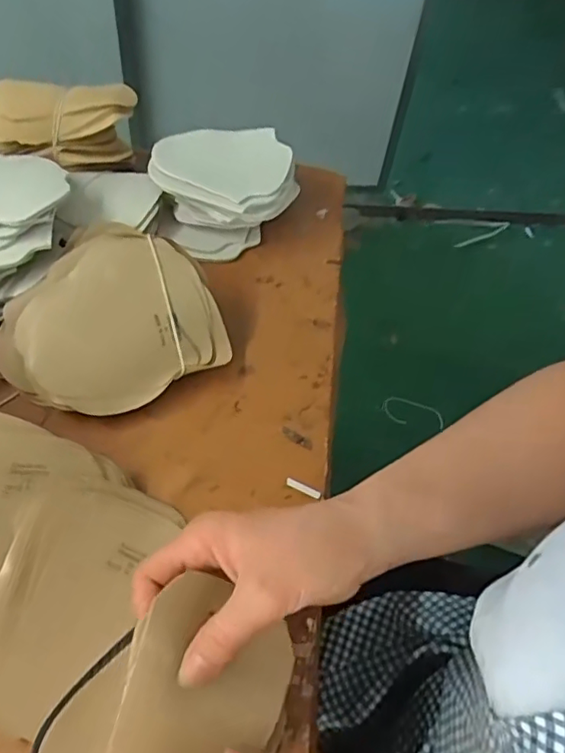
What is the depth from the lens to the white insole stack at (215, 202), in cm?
55.5
